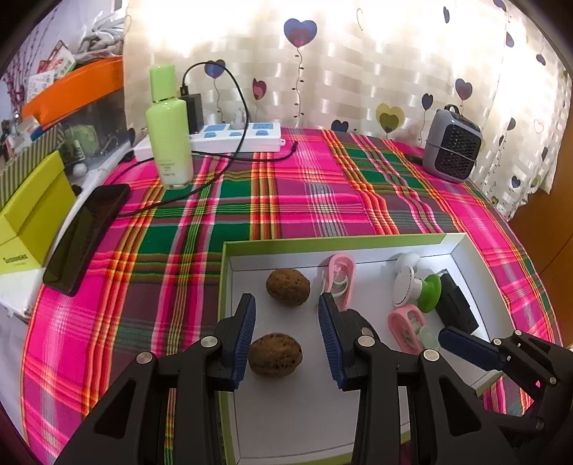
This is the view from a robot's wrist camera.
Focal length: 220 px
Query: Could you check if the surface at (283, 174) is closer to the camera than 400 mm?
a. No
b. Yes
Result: b. Yes
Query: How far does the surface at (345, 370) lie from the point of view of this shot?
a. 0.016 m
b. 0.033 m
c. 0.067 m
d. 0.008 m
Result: c. 0.067 m
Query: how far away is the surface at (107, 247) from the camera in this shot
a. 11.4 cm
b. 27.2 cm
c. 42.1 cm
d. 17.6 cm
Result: d. 17.6 cm
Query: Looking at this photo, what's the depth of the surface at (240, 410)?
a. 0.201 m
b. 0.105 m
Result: b. 0.105 m
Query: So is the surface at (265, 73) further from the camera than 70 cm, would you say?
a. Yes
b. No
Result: b. No
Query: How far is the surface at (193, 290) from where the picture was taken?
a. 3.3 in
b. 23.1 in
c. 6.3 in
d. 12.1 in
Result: c. 6.3 in
